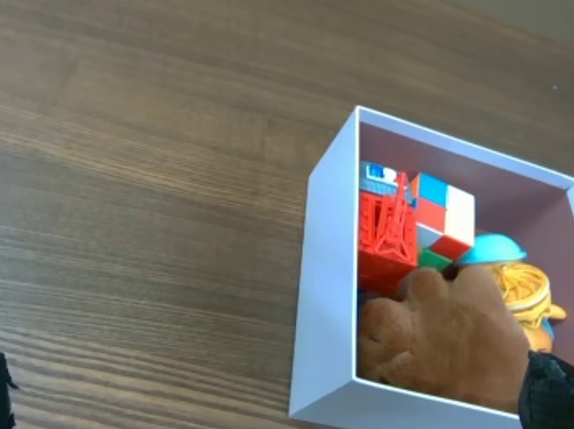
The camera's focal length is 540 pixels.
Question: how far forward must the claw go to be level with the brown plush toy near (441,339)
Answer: In the pointing direction, the distance still to close between the jaws and the brown plush toy near (441,339) is 17.3 cm.

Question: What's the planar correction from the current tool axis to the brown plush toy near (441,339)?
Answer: In the gripper frame, pointing the fingers straight at the brown plush toy near (441,339) calls for a shift of 10.3 cm to the right and 14.5 cm down.

